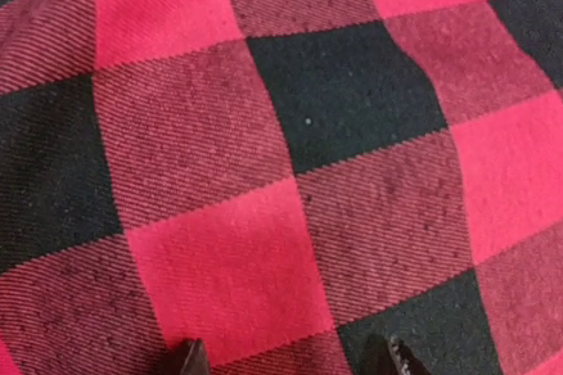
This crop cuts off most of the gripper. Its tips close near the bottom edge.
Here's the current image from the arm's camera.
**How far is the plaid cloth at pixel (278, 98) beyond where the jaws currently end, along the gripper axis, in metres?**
0.034 m.

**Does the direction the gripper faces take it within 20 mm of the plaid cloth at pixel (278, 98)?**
No.

